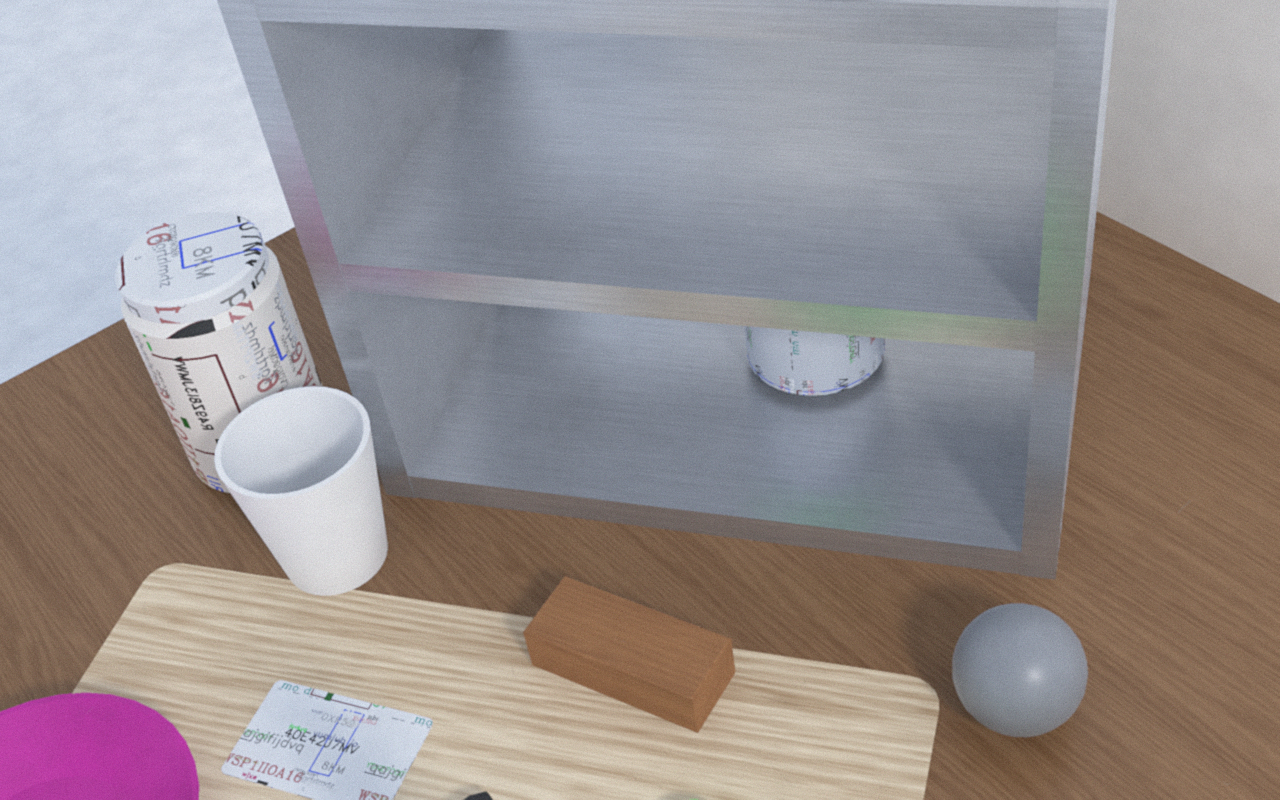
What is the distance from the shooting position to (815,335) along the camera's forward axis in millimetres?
791

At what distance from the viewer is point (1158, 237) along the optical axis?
90.8 centimetres

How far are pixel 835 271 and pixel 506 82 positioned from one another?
0.239 m

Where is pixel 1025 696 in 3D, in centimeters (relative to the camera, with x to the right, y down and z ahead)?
(15.9, 12.3, 64.6)

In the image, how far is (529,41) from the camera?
0.848m

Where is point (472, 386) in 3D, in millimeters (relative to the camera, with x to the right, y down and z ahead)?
(-93, -7, 867)

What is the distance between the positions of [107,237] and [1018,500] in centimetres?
200.7

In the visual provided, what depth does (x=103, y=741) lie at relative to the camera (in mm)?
726

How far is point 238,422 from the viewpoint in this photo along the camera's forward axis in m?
0.767

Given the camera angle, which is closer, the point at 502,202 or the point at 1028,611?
the point at 1028,611

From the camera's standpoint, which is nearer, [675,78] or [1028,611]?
[1028,611]

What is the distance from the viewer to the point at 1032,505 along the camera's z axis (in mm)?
711

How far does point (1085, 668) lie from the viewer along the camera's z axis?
660 mm

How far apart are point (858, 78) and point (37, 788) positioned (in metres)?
0.519

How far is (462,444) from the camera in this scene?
0.834 metres

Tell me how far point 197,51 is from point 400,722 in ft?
7.786

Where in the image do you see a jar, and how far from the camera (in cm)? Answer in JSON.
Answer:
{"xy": [211, 325], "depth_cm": 76.7}

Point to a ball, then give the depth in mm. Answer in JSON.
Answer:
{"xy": [1019, 670], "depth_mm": 646}

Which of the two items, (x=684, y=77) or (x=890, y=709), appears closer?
(x=890, y=709)
